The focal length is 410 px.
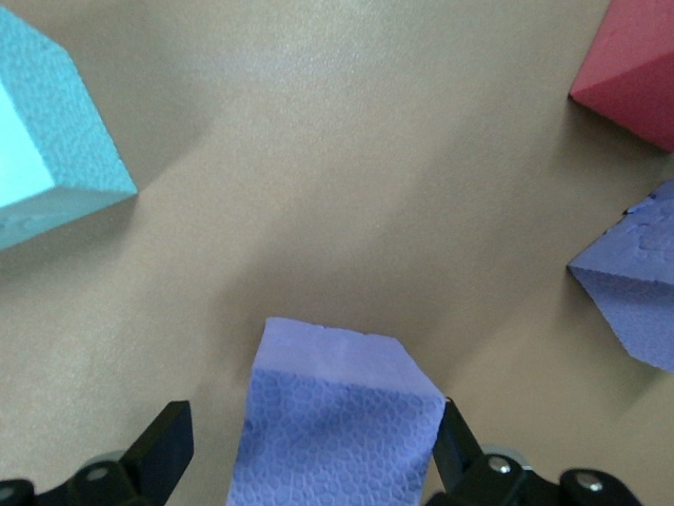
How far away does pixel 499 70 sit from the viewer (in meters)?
0.171

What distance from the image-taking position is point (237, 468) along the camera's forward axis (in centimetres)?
11.4

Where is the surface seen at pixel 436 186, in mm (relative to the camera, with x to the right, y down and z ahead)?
(41, -29, 174)

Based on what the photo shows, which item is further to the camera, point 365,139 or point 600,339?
point 600,339

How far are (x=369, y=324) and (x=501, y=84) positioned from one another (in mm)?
117

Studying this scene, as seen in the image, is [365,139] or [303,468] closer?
[303,468]

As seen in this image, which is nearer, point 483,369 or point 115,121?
point 115,121

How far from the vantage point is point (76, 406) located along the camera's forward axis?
0.555 ft

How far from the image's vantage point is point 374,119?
0.168 m

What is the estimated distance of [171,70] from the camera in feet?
0.518

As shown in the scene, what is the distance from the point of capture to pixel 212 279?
169 mm

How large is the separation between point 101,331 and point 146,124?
86mm

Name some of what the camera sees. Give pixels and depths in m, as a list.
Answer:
- purple block (332, 422): 0.116 m
- crimson cube (632, 74): 0.144 m

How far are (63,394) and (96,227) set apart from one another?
7.2cm

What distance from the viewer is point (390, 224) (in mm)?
173

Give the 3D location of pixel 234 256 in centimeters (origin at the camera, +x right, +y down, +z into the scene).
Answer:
(-4.3, 0.1, 16.9)

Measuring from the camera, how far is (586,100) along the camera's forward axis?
0.171 meters

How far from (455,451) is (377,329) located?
0.224 feet
